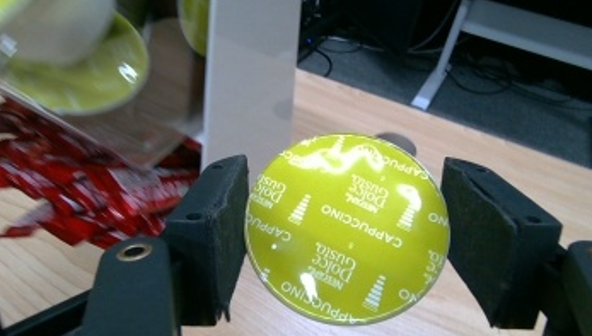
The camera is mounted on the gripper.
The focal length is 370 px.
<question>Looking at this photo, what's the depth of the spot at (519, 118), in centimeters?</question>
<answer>roughly 157.8 cm</answer>
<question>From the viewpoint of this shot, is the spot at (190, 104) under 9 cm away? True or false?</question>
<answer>false</answer>
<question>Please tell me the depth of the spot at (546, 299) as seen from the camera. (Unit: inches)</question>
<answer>roughly 2.8 in</answer>
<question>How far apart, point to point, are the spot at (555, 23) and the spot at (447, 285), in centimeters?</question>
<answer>roughly 161.4 cm</answer>
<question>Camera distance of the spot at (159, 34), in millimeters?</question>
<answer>roughly 155 mm</answer>
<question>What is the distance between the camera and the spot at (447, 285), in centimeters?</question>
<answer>roughly 28.6 cm</answer>
